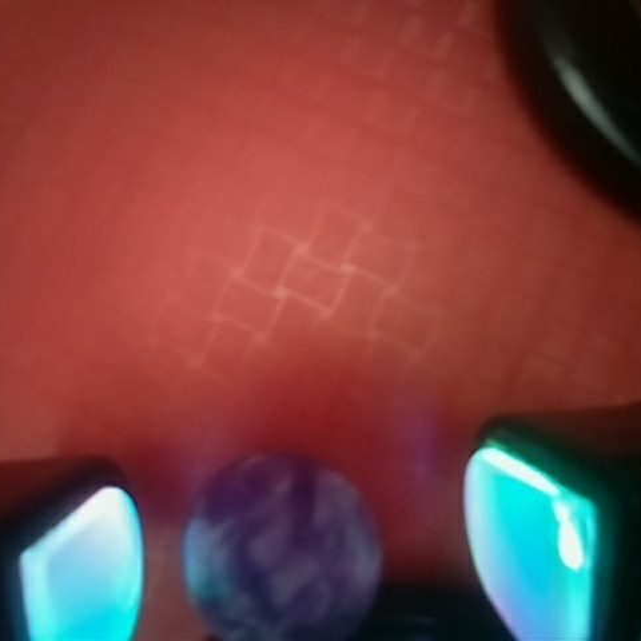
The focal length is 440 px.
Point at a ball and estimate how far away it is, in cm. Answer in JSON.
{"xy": [283, 557], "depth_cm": 4.8}
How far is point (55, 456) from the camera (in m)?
0.07
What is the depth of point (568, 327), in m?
0.07
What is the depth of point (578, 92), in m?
0.06
